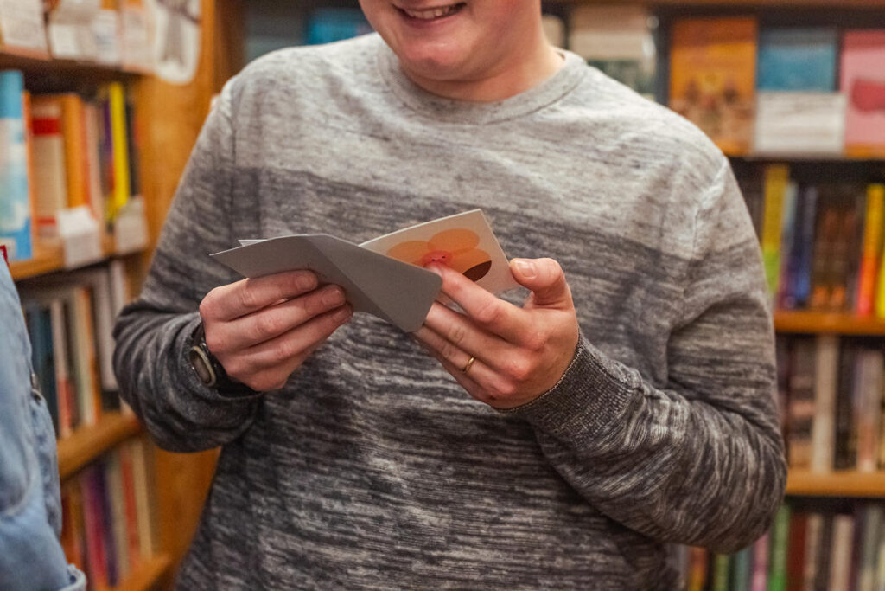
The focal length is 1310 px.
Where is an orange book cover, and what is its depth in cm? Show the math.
Pixel: (716, 77)
Opposite edges: (705, 19), (729, 153)
Size in pixels = sqrt((729 - 705)^2 + (153 - 19)^2) = 136 px
Physical size ≈ 19.3 cm
Distance = focal length * physical size / size in pixels = 1310 * 19.3 / 136 = 185.9 cm
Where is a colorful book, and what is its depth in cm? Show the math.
Pixel: (48, 163)
Opposite edges: (47, 100), (50, 234)
Size in pixels = sqrt((50 - 47)^2 + (234 - 100)^2) = 134 px
Physical size ≈ 16.2 cm
Distance = focal length * physical size / size in pixels = 1310 * 16.2 / 134 = 158.4 cm
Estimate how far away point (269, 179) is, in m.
1.23
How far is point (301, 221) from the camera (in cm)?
122.1
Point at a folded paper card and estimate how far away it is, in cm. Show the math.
Pixel: (387, 265)
Opposite edges: (217, 260), (506, 262)
Size in pixels = sqrt((506 - 217)^2 + (262 - 260)^2) = 289 px
Physical size ≈ 22.3 cm
Distance = focal length * physical size / size in pixels = 1310 * 22.3 / 289 = 101.1 cm
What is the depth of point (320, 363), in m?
1.21
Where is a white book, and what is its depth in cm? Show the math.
Pixel: (824, 402)
Opposite edges: (821, 472), (828, 335)
Size in pixels = sqrt((828 - 821)^2 + (472 - 335)^2) = 137 px
Physical size ≈ 19.9 cm
Distance = focal length * physical size / size in pixels = 1310 * 19.9 / 137 = 190.3 cm
